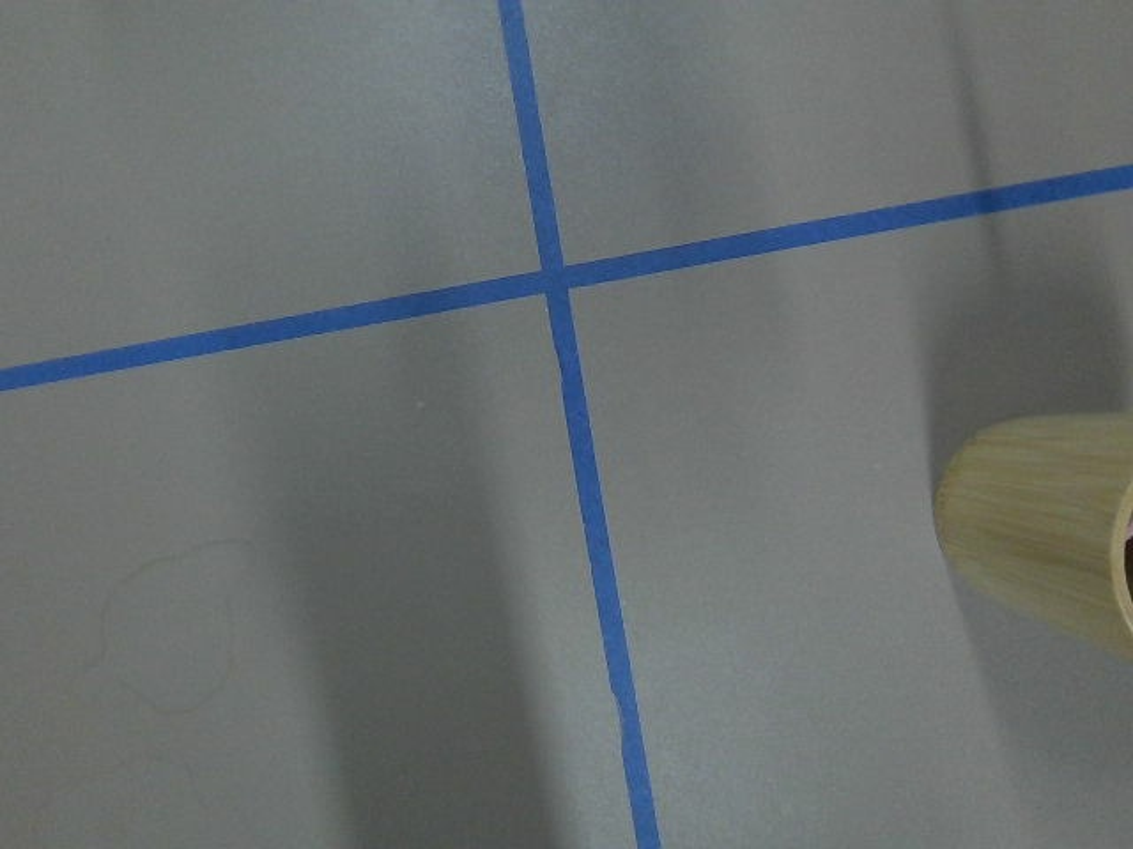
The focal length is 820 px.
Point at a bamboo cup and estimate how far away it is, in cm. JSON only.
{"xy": [1036, 494], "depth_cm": 26.4}
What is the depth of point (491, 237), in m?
0.360
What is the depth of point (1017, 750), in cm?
34.6
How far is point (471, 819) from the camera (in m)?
0.361
